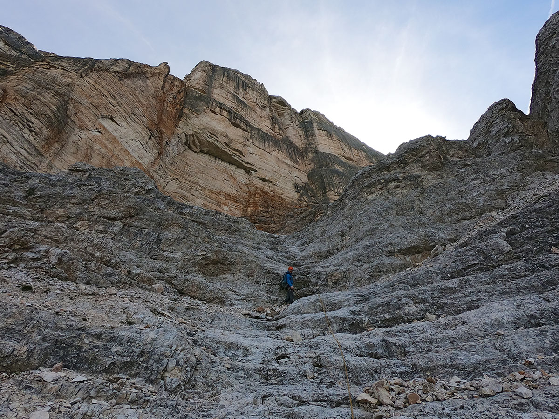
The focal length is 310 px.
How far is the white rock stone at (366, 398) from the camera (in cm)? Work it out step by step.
Opposite edges: (355, 400), (379, 403)
Real size ≈ 38.2 cm
Size in pixels = √((379 - 355)² + (403 - 400)²) = 24 px
Distance = focal length × real size / size in pixels = 310 × 38.2 / 24 = 493.4 cm
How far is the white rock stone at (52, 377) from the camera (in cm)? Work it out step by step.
Opposite edges: (41, 377), (60, 377)
Real size ≈ 30.5 cm
Size in pixels = 60 - 41 = 19 px
Distance = focal length × real size / size in pixels = 310 × 30.5 / 19 = 497.6 cm
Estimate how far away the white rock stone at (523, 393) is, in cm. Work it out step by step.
Opposite edges: (516, 389), (532, 396)
Real size ≈ 24.4 cm
Size in pixels = √((532 - 516)² + (396 - 389)²) = 17 px
Distance = focal length × real size / size in pixels = 310 × 24.4 / 17 = 444.9 cm
